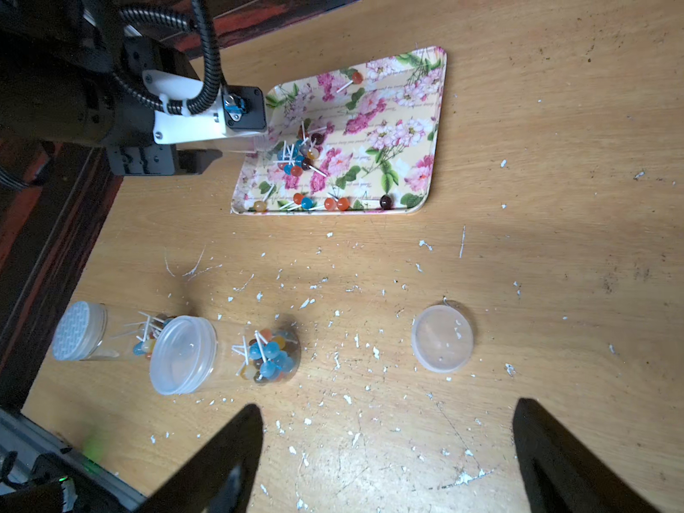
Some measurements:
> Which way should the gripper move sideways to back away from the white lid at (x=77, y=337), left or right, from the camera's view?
right
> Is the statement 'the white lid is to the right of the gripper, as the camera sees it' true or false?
false
